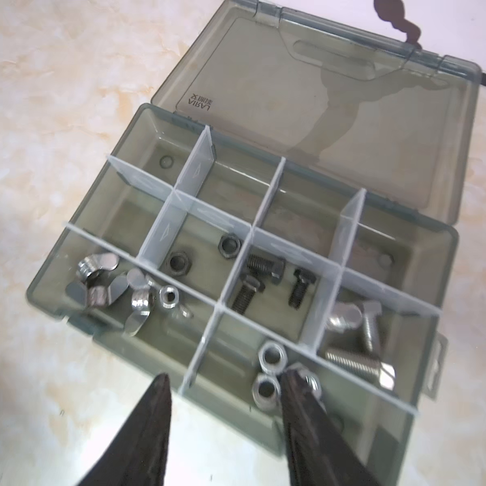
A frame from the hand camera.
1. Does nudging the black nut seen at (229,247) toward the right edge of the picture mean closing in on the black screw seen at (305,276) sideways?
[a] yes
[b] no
[a]
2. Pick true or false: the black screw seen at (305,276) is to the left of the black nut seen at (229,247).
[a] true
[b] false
[b]
